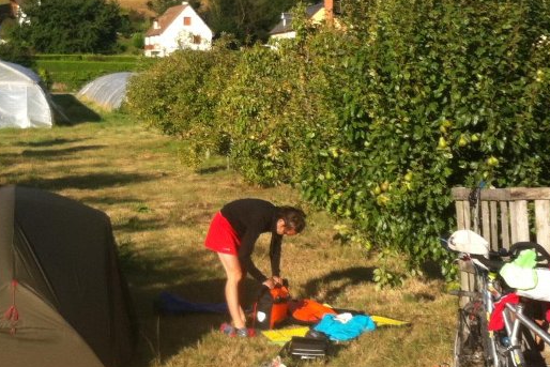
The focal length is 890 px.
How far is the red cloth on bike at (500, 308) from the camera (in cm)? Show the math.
Edge pixels: (513, 292), (490, 331)
Physical span ≈ 27.1 cm
Span in pixels = √((513 - 490)² + (331 - 292)²) = 45 px
Distance = focal length × physical span / span in pixels = 890 × 27.1 / 45 = 536.0 cm
